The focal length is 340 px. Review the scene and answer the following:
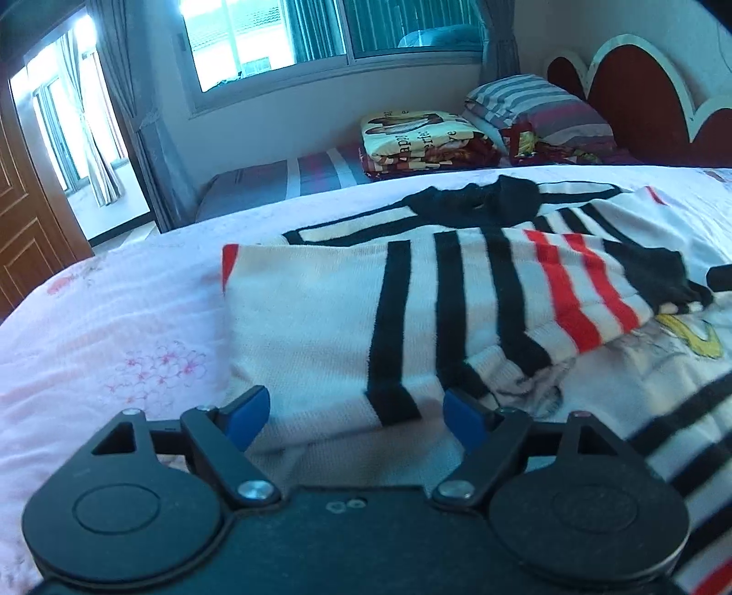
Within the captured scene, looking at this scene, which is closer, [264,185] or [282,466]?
[282,466]

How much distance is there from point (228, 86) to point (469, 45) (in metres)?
1.338

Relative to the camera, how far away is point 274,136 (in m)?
1.528

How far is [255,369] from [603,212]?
338 mm

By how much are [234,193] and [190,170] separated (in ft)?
1.604

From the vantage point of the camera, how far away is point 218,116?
1.418 metres

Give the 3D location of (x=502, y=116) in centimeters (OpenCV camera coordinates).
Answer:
(61.3, -82.1, 118.8)

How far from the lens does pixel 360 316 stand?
20.8 centimetres

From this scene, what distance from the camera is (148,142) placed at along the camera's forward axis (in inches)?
50.51

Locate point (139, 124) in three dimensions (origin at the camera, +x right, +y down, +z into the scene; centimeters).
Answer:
(-105.4, -88.7, 121.0)

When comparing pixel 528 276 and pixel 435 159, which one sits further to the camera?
pixel 435 159

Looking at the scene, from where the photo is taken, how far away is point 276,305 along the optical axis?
0.744 feet

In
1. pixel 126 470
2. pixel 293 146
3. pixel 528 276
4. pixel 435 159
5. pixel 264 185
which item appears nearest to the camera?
pixel 126 470

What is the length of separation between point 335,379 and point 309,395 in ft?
0.055

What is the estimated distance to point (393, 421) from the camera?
152mm

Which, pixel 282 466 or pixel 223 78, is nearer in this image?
pixel 282 466

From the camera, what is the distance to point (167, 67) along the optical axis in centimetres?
118.1

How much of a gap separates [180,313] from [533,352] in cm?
25.0

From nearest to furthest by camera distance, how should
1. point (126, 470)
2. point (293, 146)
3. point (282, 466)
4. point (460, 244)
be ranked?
1. point (126, 470)
2. point (282, 466)
3. point (460, 244)
4. point (293, 146)

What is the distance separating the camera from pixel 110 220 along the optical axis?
2.689m

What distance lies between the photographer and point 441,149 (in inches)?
41.99

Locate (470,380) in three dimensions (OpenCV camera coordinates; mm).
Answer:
(56, 35, 160)

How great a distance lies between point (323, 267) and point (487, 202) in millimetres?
183
